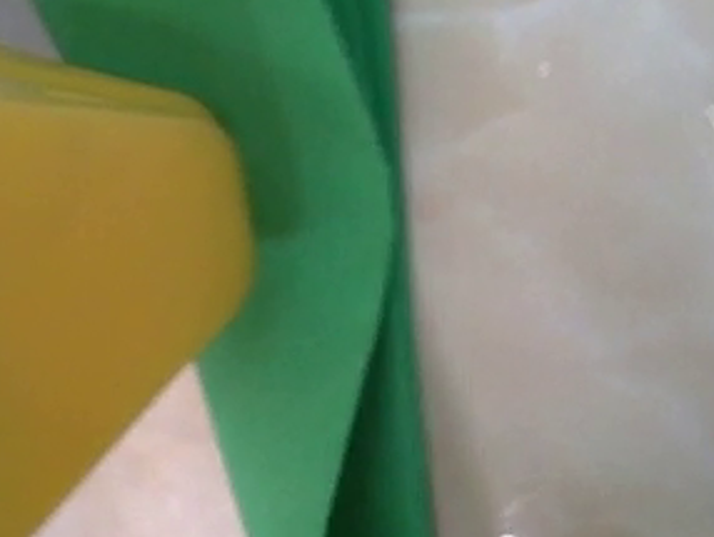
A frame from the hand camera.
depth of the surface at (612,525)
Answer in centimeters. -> The surface at (612,525) sits about 7.3cm away.
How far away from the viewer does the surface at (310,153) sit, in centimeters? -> About 8.5cm.
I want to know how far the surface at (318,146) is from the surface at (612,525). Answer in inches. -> Around 1.5in.
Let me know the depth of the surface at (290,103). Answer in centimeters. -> Around 8.6cm.
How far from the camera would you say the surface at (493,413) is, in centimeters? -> It's roughly 7.9cm from the lens.
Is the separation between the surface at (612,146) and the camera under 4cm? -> No
